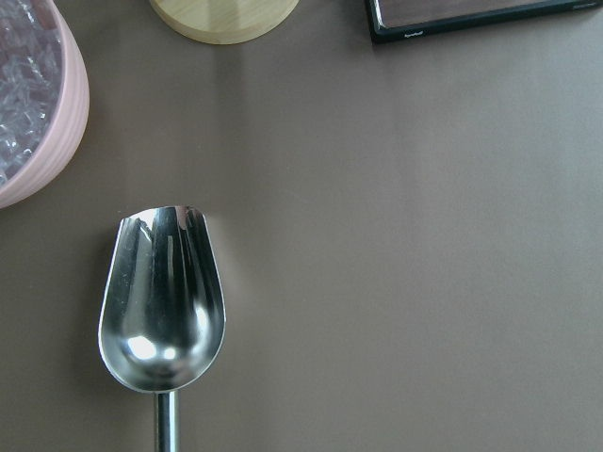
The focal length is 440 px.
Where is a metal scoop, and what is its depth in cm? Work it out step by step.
Location: (162, 314)
Edge pixels: (101, 316), (222, 338)
Apparent span = √((222 − 101)² + (338 − 316)²) = 123 px
Real span ≈ 9.6 cm
Depth = focal length × real span ÷ apparent span = 440 × 9.6 ÷ 123 = 34.3 cm
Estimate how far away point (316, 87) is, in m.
0.38
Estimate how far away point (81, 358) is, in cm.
36.7
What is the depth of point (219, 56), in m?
0.38
